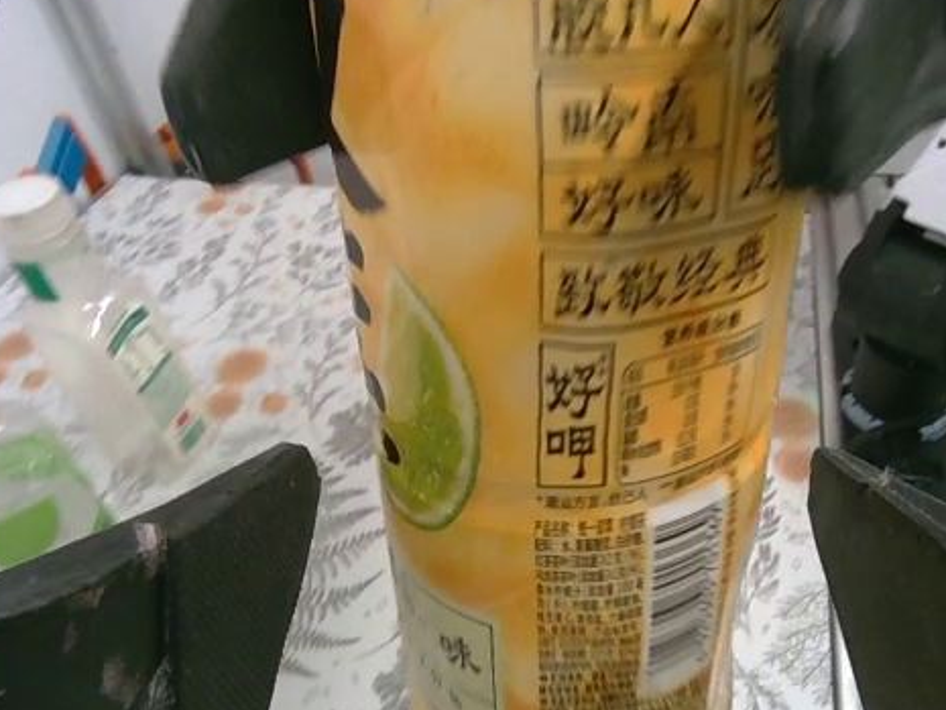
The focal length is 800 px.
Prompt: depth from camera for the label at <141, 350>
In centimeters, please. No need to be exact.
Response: 48 centimeters

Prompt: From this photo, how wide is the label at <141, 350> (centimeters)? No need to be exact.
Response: 3 centimeters

